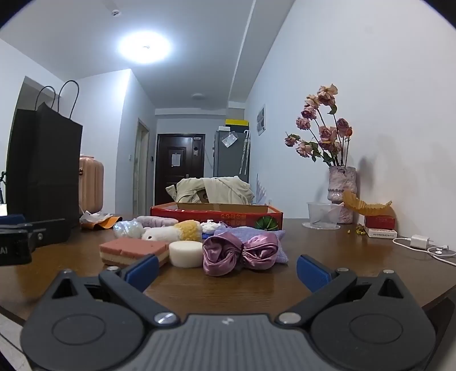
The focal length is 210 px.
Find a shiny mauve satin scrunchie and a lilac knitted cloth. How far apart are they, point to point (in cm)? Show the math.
Shiny mauve satin scrunchie: at (222, 250), depth ≈ 32.0 cm
Lilac knitted cloth: at (244, 233), depth ≈ 40.1 cm
Gap across the image ≈ 4.3 cm
Depth gap = 40.1 - 32.0 = 8.1 cm
Straight-line distance = sqrt(gap across the image^2 + depth gap^2) = sqrt(4.3^2 + 8.1^2) = 9.2 cm
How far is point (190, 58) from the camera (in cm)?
247.5
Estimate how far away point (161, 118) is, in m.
4.699
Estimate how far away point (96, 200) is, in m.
0.739
